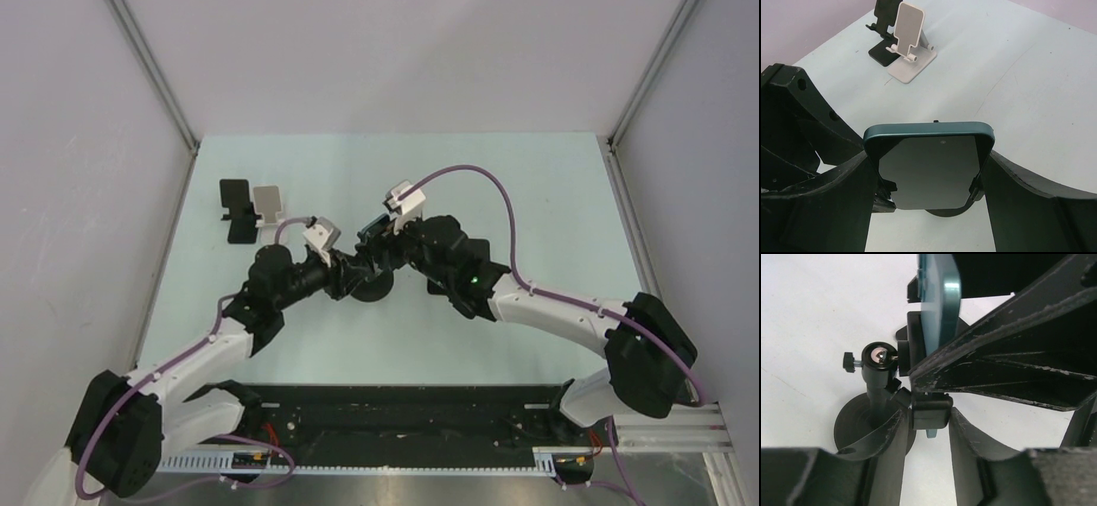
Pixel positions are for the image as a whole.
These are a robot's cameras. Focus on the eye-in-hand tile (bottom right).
(1) From fingertips to the phone stand @ (873, 393), what's the distance? [centimeters]
Solution: 8.9
